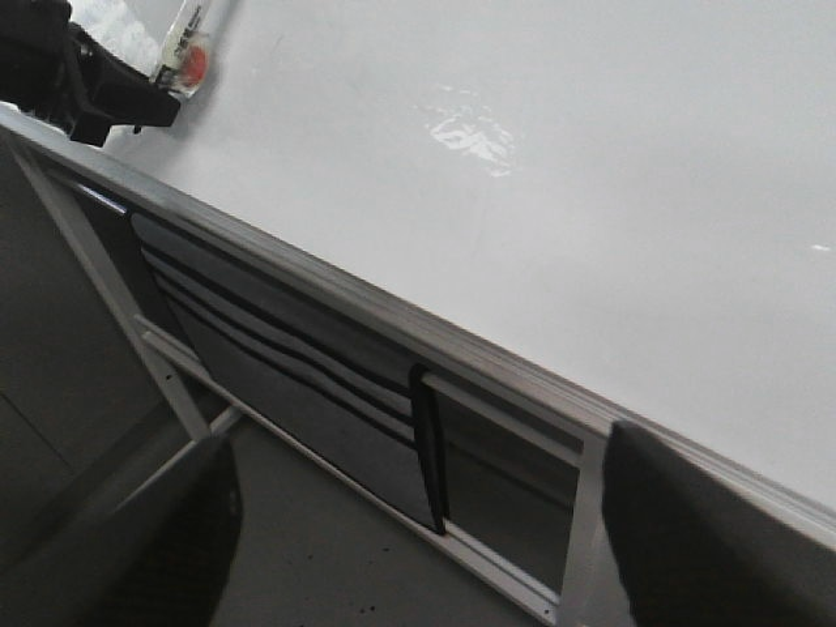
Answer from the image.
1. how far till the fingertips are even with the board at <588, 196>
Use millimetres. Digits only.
218
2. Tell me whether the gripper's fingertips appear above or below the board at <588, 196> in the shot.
below
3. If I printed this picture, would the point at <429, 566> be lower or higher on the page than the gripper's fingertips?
lower
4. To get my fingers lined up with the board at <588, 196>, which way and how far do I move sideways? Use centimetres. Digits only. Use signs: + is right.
8.5
